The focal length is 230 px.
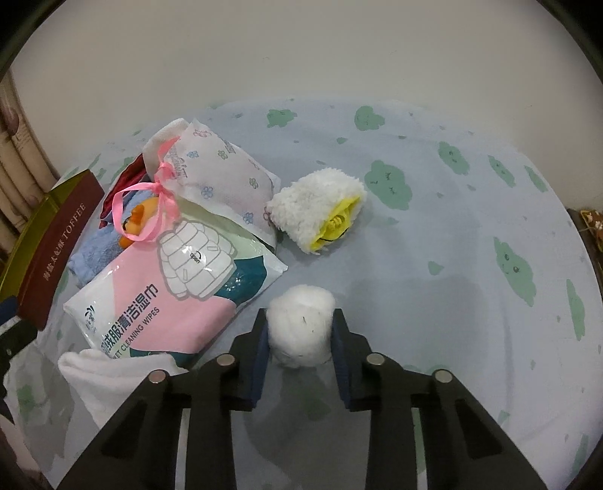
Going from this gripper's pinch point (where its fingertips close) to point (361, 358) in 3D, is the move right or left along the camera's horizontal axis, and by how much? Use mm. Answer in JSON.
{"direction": "right", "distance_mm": 22}

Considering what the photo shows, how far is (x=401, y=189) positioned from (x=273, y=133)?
6.68 inches

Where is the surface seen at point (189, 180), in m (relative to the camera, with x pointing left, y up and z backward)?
(0.063, 0.041, -0.113)

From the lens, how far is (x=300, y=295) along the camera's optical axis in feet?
0.37

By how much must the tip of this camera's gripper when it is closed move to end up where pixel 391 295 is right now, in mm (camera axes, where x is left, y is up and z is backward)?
(-53, 11, -5)

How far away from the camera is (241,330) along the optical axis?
4.99 inches

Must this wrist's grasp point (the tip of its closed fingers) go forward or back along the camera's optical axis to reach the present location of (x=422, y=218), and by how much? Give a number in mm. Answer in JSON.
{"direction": "forward", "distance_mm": 39}

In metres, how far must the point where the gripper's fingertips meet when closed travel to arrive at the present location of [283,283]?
0.03

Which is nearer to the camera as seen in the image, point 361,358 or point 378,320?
point 361,358

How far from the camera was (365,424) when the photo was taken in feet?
0.31

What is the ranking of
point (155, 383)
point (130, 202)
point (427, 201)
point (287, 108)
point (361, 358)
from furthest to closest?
point (287, 108)
point (427, 201)
point (130, 202)
point (361, 358)
point (155, 383)

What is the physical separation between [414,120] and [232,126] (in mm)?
264

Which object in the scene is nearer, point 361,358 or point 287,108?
point 361,358

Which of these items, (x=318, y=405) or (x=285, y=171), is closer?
(x=318, y=405)

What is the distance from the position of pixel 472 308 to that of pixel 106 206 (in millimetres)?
291

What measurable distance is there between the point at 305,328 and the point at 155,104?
496 mm

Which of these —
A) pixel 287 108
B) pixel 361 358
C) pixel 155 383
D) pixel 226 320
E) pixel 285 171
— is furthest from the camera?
pixel 287 108

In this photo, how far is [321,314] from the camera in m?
0.11

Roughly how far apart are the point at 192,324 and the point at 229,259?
0.136 ft

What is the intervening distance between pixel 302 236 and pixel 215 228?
0.05 meters

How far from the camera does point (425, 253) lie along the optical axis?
14.9 centimetres

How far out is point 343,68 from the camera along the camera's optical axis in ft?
0.87

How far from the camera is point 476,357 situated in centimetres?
10.1

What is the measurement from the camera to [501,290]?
123 mm

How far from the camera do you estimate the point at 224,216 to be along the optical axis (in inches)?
5.20

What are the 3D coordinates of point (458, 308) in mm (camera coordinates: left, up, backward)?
(-99, -35, -122)

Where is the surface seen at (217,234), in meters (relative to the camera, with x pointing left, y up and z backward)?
(0.049, 0.011, -0.127)
